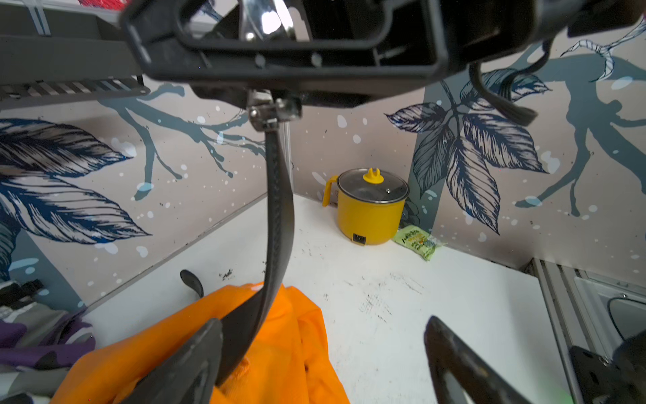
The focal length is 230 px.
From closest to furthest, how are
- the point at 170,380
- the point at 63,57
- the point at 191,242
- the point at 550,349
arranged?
the point at 170,380 → the point at 63,57 → the point at 550,349 → the point at 191,242

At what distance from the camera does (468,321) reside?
0.397 metres

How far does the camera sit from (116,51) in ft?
0.863

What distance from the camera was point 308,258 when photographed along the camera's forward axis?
518 mm

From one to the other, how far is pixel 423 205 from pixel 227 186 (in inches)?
21.53

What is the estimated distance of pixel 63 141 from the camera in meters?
0.363

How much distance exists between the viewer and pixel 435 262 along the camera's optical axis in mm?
508

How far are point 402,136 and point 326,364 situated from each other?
0.468 metres

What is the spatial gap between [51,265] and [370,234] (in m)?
0.591

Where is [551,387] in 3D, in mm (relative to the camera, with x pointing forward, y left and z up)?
(317, -323, -249)

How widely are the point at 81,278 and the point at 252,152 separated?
1.500 feet

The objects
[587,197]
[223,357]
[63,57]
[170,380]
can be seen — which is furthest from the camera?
[587,197]

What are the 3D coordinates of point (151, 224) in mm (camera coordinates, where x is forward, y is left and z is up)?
(503, 377, -56)

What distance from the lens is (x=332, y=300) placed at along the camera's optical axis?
42.6 cm

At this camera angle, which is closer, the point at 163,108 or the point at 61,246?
the point at 61,246

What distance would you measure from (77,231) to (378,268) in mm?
572

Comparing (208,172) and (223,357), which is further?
(208,172)

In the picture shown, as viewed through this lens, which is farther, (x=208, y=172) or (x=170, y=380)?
(x=208, y=172)

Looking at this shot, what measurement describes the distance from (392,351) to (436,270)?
0.209m

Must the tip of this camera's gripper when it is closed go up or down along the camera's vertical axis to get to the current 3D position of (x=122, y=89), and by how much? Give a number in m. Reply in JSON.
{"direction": "up", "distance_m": 0.182}

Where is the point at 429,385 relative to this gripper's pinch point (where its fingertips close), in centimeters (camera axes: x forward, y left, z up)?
(22.2, -15.1, -19.6)

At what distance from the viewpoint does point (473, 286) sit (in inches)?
17.97

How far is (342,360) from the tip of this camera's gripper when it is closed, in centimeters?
30.8

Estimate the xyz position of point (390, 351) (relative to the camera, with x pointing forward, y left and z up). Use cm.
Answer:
(35.4, -10.8, -22.5)

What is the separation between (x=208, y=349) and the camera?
84 mm

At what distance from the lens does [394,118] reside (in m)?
0.543

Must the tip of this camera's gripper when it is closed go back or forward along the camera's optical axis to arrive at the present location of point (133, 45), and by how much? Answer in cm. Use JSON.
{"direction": "back", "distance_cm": 4.5}
